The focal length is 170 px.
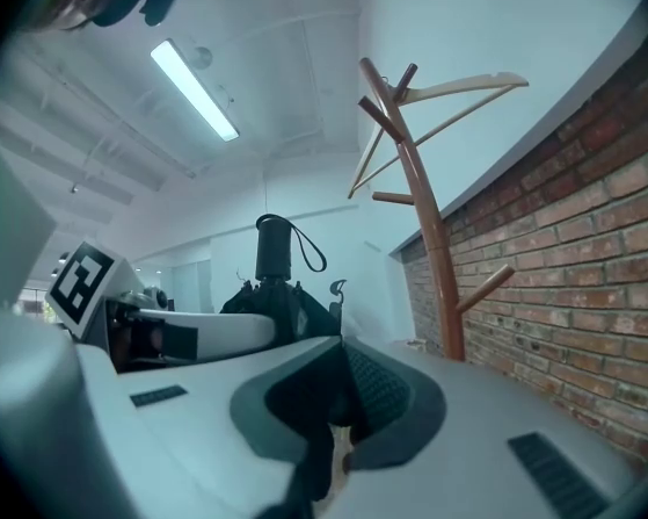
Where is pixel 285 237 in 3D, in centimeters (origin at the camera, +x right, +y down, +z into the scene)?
(-3.8, -2.1, 17.1)

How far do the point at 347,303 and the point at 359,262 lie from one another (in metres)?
0.506

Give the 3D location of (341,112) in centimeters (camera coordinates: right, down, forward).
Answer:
(17.7, -179.8, 173.5)

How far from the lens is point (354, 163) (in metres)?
2.249

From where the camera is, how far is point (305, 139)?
7.262 ft

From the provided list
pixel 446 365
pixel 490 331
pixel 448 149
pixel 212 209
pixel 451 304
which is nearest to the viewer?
pixel 446 365

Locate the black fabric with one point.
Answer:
(313, 419)

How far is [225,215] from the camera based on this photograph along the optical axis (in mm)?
2470

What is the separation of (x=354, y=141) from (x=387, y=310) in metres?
2.378

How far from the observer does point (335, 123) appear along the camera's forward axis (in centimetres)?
191.6

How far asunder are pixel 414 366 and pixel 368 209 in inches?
88.01

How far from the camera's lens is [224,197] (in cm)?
251.4

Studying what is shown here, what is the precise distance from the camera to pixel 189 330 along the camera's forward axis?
92mm

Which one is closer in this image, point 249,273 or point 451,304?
point 451,304

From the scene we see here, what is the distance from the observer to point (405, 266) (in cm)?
177.9

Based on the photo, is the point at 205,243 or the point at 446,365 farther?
the point at 205,243

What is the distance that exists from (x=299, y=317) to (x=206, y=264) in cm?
299.0

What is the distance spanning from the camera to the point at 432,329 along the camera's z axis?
4.019ft

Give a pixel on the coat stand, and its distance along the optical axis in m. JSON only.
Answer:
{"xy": [423, 210], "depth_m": 0.224}
